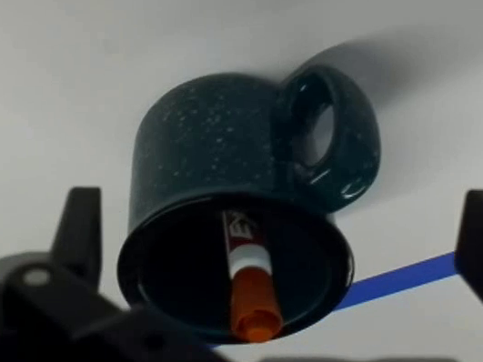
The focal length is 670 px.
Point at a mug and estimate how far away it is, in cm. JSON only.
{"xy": [203, 144], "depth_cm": 29.4}
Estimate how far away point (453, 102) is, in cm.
34.6
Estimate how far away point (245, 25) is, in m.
0.318
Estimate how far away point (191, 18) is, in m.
0.316
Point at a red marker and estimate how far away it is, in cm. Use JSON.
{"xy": [251, 284], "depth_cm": 26.1}
